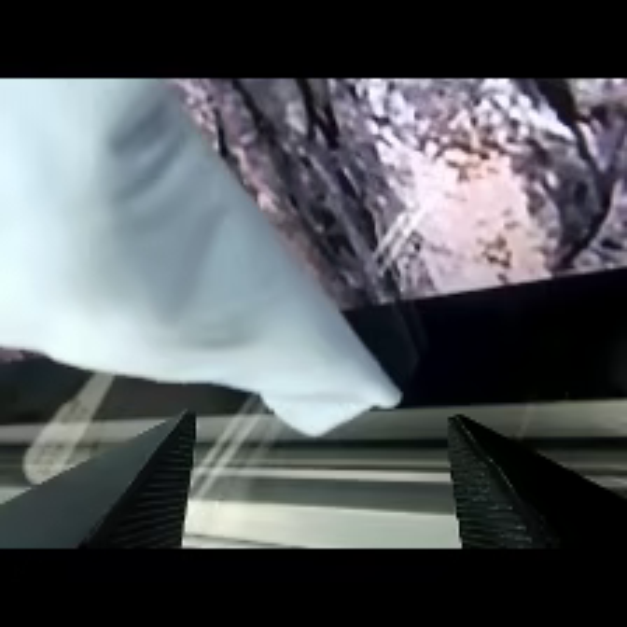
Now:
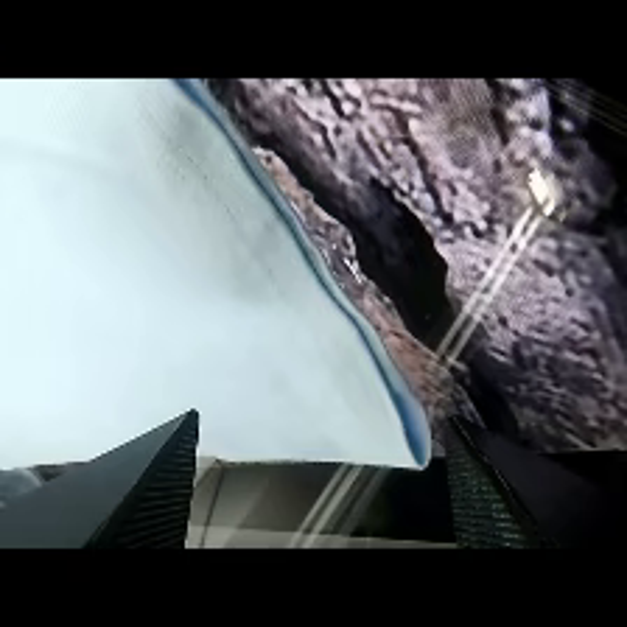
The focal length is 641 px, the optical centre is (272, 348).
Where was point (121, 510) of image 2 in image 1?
on the gripper
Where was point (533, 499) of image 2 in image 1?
on the gripper
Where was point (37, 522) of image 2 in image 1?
on the gripper
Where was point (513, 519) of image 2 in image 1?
on the gripper
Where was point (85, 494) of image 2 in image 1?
on the gripper
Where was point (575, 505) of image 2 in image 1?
on the gripper
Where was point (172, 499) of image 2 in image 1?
on the gripper
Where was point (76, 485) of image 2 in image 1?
on the gripper
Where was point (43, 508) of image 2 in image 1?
on the gripper
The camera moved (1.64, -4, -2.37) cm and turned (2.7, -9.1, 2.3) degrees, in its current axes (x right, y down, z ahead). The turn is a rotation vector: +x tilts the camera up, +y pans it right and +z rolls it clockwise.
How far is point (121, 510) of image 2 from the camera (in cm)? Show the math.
Same point in image 1: it moves with the camera, so can't triangulate
Estimated depth ≈ 13.1 cm
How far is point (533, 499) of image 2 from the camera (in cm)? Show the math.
Same point in image 1: it moves with the camera, so can't triangulate
Estimated depth ≈ 13.2 cm
